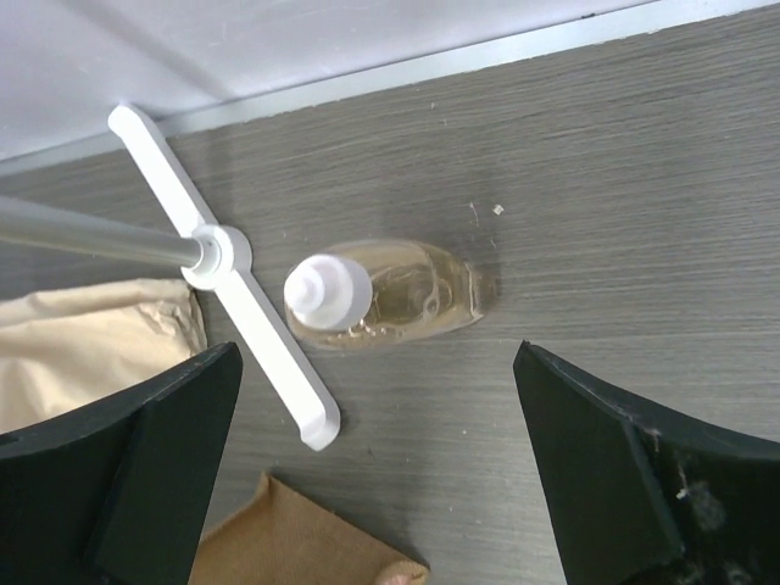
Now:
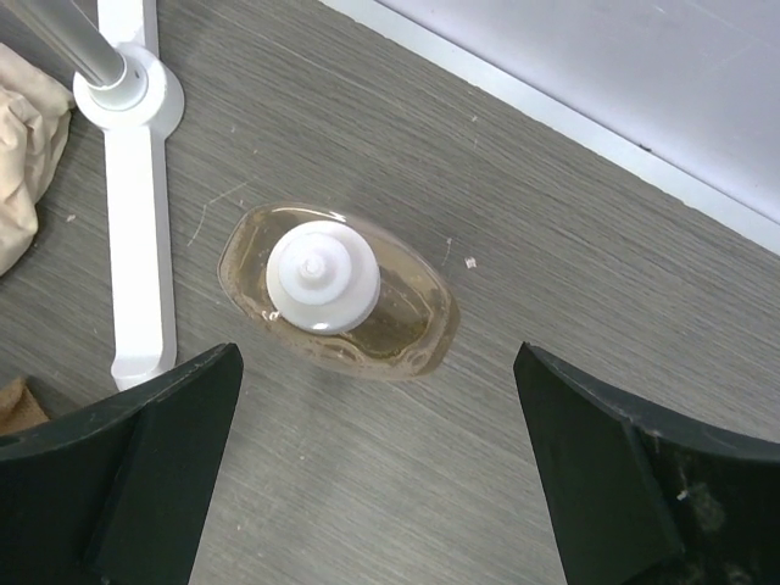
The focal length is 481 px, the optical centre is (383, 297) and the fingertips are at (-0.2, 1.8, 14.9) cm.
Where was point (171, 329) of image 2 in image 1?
[322, 391]
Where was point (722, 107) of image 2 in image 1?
out of view
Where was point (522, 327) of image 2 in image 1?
[572, 229]
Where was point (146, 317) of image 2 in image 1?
[302, 392]
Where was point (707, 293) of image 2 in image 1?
[727, 87]
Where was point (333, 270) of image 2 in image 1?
[312, 285]
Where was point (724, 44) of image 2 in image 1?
out of view
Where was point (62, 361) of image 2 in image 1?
[276, 452]
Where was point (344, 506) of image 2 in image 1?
[517, 452]
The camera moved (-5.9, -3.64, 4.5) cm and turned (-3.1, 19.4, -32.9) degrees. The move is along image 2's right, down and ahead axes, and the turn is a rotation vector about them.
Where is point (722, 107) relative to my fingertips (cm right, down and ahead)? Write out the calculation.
In image 1: out of view, so can't triangulate
Estimated depth ≈ 26.2 cm
Right of the camera ≈ 18.7 cm
Down from the camera ≈ -10.5 cm
Offset = (right, down, depth) − fingertips = (18.7, -10.5, 26.2) − (-0.2, 1.8, 14.9) = (18.9, -12.3, 11.3) cm
Would the fingertips close on that exact spot? no
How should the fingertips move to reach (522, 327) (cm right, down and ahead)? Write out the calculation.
In image 1: (572, 229)
Lens distortion: small
Corrected for the turn = (572, 229) rotated by (3.1, -19.4, 32.9) degrees = (422, 272)
Shift in x = 422 − 522 = -100 px
Pixels from centre = 422 − 383 = 39 px
Depth = (focal length × move right − pixels from centre × move ahead) / shift = (481 × (-5.9) − 39 × 4.5) / (-100) = (-2837.9 − 175.5) / (-100) = -3013.4 / (-100) = 30.1 cm
Right of the camera = (x − centre x) × depth / focal length = (522 − 383) × 30.1 / 481 = 8.7 cm
Down from the camera = (y − centre y) × depth / focal length = (327 − 297) × 30.1 / 481 = 1.9 cm
Offset = (right, down, depth) − fingertips = (8.7, 1.9, 30.1) − (-0.2, 1.8, 14.9) = (8.9, 0.1, 15.2) cm
Would the fingertips close on that exact spot? no
